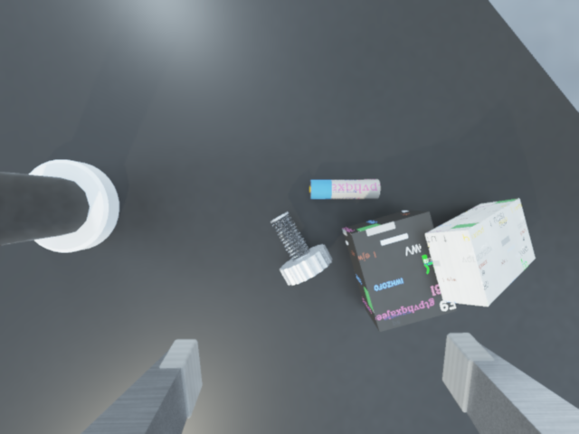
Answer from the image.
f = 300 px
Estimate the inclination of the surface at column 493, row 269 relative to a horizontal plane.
36 degrees

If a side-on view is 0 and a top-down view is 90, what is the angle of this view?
87 degrees

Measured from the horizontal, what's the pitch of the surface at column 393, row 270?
0 degrees

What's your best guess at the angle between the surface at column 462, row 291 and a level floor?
54 degrees

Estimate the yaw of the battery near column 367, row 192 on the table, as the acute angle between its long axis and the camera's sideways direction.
0 degrees

